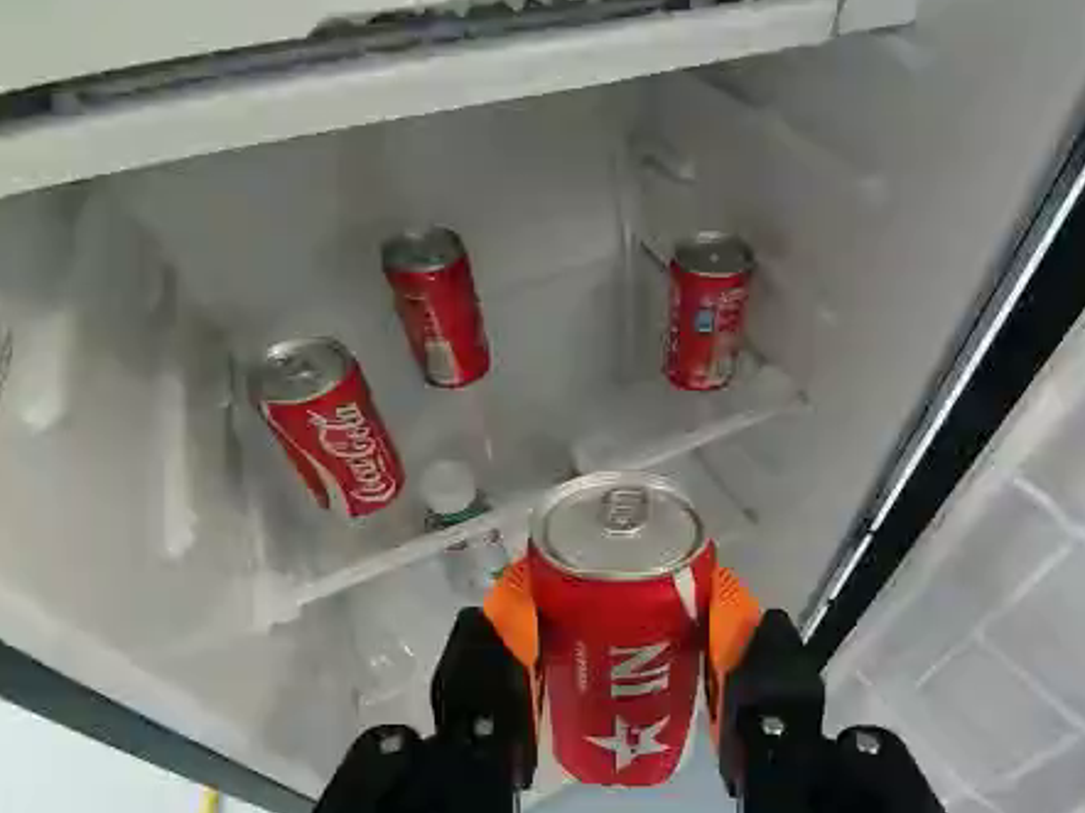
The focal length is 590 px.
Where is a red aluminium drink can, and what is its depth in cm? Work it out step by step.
Location: (310, 384)
Edge pixels: (286, 342), (370, 512)
Size in the image = √((370 - 286)² + (512 - 342)²) = 190 px
Real size ≈ 10.7 cm
Distance = focal length · real size / size in the image = 590 · 10.7 / 190 = 33.2 cm
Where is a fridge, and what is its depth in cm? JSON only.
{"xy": [1039, 445], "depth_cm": 24.6}
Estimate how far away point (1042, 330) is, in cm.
27.8
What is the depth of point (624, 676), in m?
0.17
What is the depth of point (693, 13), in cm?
22.6
